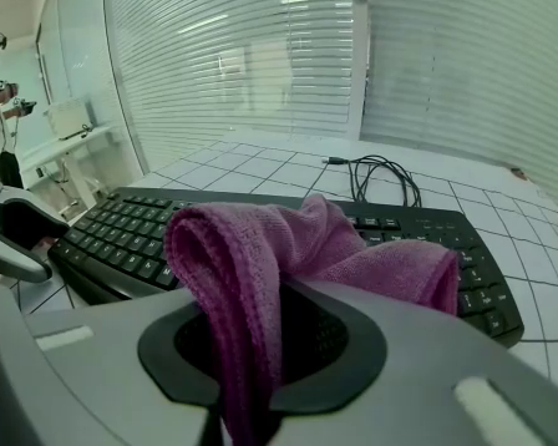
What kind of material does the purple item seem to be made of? Soft, fuzzy fabric
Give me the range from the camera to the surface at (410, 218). 6 inches.
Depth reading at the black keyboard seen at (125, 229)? 6 inches.
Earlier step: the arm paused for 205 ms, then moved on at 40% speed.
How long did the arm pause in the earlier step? 205 ms
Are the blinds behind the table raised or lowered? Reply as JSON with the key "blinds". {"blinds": "lowered"}
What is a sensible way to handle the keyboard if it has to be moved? Grip its edges, avoid pressing keys
